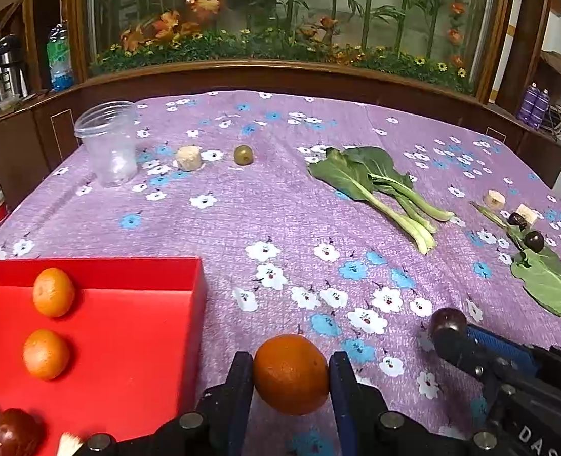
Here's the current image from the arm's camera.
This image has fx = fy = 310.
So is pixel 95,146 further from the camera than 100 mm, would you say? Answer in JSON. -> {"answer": true}
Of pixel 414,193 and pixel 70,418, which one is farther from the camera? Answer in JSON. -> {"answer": "pixel 414,193"}
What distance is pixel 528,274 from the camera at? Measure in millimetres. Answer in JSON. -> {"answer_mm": 248}
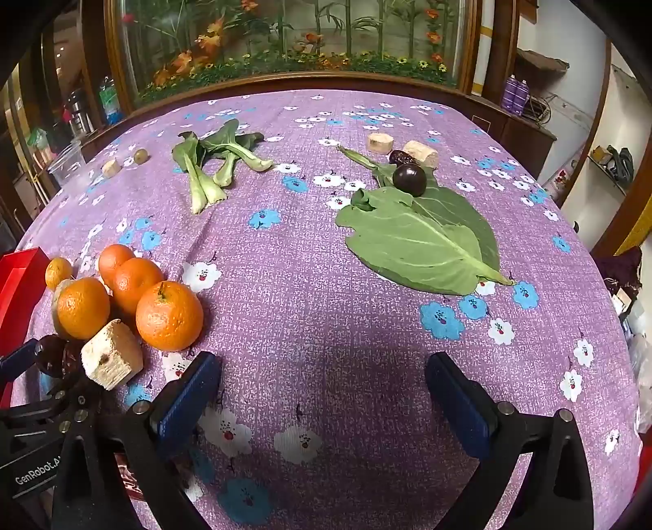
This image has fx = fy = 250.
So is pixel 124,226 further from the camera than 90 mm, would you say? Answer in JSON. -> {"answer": true}
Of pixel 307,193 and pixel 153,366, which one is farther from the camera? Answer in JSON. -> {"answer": "pixel 307,193"}
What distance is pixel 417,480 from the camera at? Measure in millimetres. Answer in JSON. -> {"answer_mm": 77}
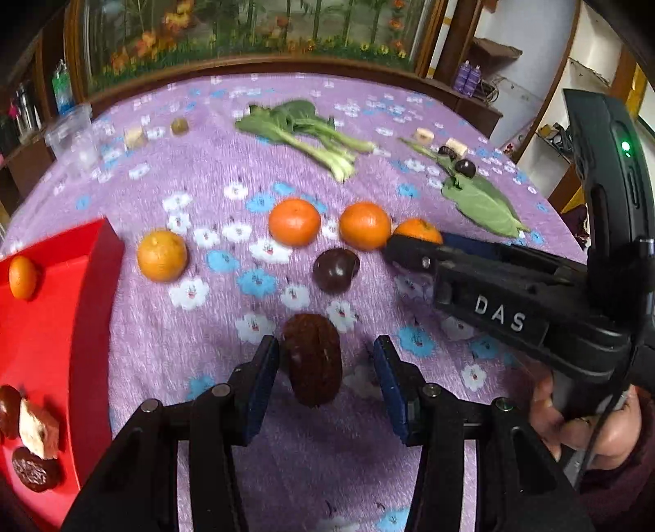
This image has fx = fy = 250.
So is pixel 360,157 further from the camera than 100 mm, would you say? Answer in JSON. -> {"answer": true}
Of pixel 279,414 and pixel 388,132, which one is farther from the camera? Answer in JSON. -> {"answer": "pixel 388,132"}
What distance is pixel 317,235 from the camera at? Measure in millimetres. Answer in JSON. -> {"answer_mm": 173}
